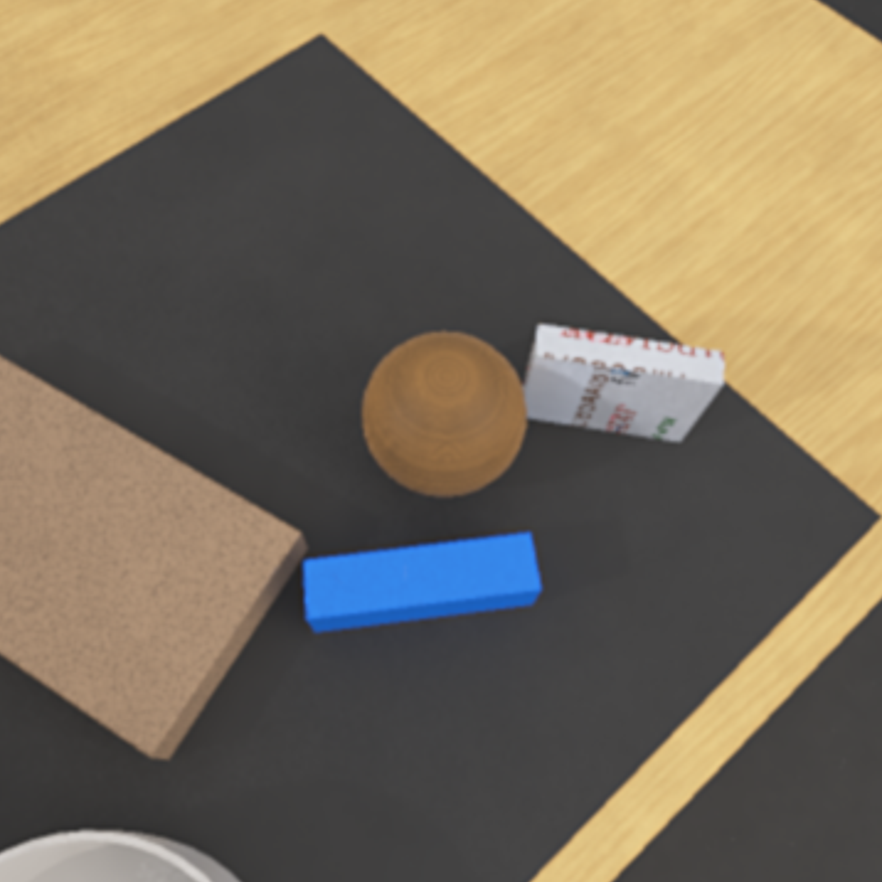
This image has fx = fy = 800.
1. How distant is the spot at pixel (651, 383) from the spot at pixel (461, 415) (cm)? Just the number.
8.0
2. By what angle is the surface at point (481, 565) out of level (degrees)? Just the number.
0
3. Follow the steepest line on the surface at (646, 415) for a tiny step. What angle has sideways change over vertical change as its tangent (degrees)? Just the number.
0
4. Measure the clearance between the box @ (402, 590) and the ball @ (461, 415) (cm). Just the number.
1.9
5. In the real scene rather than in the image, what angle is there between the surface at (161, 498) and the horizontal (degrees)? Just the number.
0
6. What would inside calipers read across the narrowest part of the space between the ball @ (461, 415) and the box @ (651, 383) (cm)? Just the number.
0.5
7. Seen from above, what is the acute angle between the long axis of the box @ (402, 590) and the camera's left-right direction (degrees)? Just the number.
8
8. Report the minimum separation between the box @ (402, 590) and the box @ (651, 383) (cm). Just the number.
6.2
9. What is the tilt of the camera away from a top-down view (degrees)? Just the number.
24
